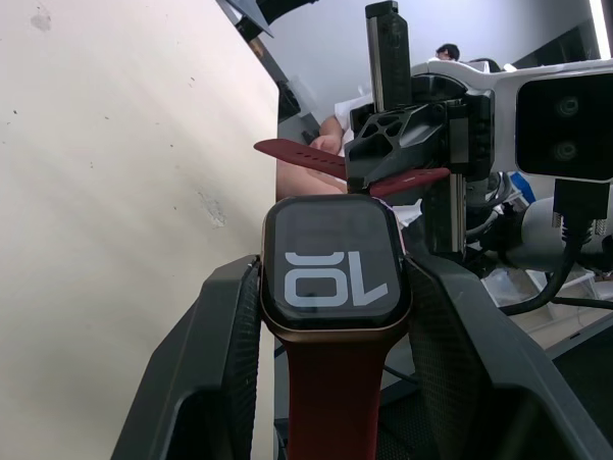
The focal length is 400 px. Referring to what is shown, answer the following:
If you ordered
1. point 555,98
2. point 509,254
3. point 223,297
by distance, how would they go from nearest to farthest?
point 223,297, point 555,98, point 509,254

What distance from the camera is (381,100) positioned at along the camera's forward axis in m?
0.17

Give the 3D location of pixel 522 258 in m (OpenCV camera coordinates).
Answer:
(0.169, 0.022, 0.317)

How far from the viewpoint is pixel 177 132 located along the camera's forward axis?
0.26 m

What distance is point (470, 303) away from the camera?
7.0 cm

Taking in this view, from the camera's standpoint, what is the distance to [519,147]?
164 millimetres

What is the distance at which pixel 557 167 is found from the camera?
15.8 centimetres

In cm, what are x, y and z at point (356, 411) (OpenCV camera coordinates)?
(1.0, 3.8, 8.5)

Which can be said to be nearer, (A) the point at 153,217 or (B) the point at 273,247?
(B) the point at 273,247

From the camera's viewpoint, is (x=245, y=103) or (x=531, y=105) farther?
(x=245, y=103)

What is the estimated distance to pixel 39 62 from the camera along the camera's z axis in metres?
0.19

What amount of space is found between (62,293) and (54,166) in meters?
0.06

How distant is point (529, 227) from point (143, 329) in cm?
28.2

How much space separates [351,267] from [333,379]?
25 mm

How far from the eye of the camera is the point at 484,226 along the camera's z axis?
0.32 m

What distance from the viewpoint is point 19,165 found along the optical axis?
0.501 ft

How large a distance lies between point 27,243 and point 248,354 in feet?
0.36

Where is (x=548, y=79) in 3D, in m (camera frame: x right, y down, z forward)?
(0.091, -0.057, 0.151)

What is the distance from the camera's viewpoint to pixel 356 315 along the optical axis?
0.09m

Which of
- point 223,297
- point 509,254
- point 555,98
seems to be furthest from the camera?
point 509,254

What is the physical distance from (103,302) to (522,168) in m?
0.18

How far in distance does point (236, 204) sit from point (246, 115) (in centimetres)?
14.8

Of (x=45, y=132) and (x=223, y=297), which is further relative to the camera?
(x=45, y=132)
